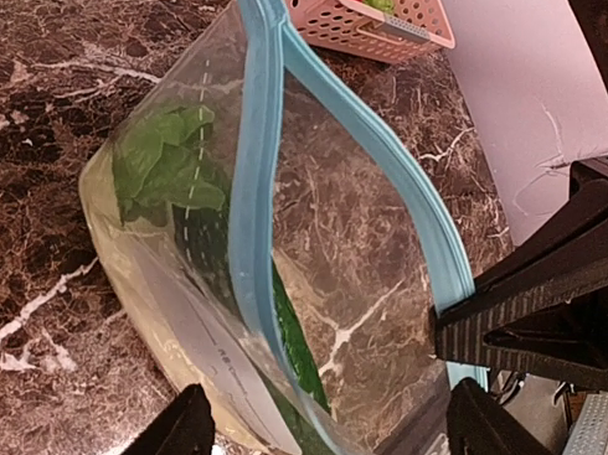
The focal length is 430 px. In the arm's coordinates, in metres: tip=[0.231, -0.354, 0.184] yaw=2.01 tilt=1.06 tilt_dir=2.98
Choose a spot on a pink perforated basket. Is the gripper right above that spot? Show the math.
Pink perforated basket: at (334, 21)
Spot straight below the gripper: (114, 358)
Error right in the image ≈ 0.126 m
Error up in the image ≈ 0.273 m
Image right, in the arm's axes = (cos(yaw), sin(yaw)) = (cos(2.01), sin(2.01)) = (-0.425, 0.905)
Image up, in the arm's axes = (-sin(yaw), cos(yaw)) = (-0.905, -0.425)
Move = error right × image right + error up × image up = 0.126 × (-0.425, 0.905) + 0.273 × (-0.905, -0.425) = (-0.301, -0.002) m
New position = tip + move = (0.231, -0.354) + (-0.301, -0.002) = (-0.070, -0.356) m
Length of the move = √((-0.301)² + (-0.002)²) = 0.301 m
Lined up (within 0.02 m)? 0.301 ≥ 0.02, so no
